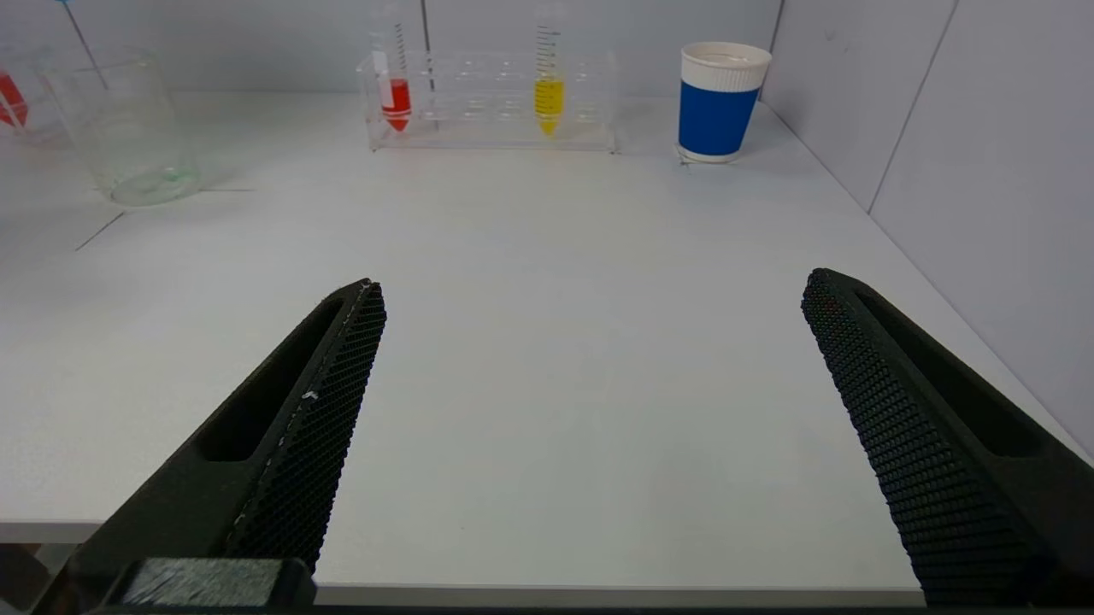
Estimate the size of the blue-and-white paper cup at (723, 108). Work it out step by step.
Real size ≈ 11.0 cm
Opposite edges: (721, 161), (727, 42)
Size in pixels = √((727 - 721)² + (161 - 42)²) = 119 px
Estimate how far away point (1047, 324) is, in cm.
29.2
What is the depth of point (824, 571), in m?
0.22
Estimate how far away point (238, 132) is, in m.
0.57
